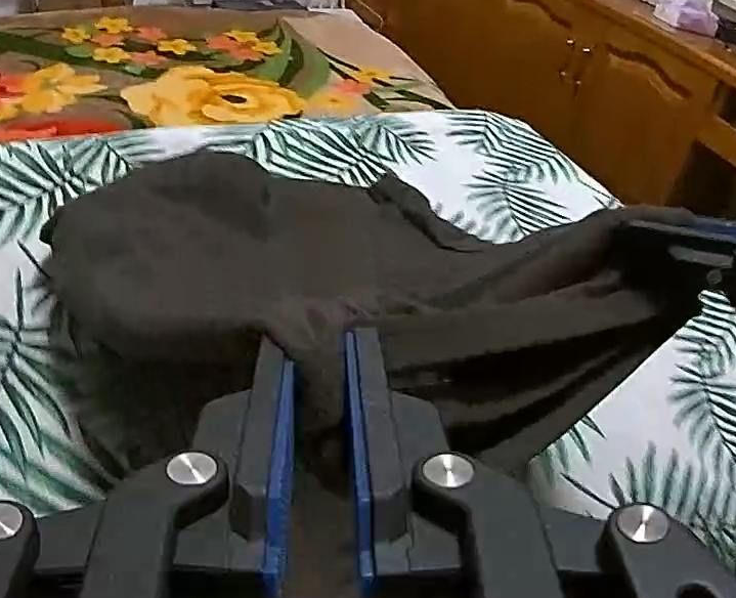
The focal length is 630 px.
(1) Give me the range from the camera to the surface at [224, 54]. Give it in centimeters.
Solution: around 110.2 centimeters
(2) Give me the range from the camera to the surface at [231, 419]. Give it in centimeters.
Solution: around 9.3 centimeters
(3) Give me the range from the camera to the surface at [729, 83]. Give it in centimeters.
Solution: around 109.3 centimeters
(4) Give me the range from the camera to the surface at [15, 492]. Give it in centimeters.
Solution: around 19.4 centimeters
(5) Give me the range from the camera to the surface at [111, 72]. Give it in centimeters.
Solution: around 95.2 centimeters
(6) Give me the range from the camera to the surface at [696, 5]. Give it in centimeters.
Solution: around 122.9 centimeters
